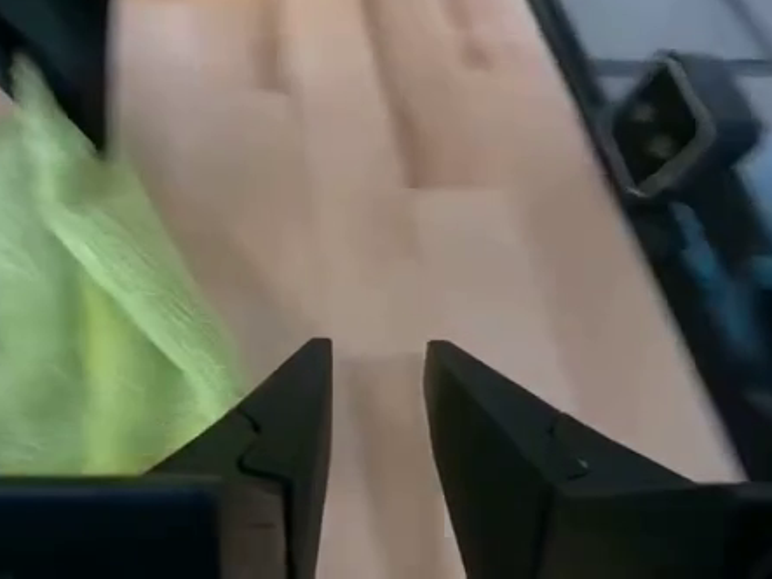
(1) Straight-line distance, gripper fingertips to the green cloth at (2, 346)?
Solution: 131 mm
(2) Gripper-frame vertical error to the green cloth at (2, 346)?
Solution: down by 26 mm
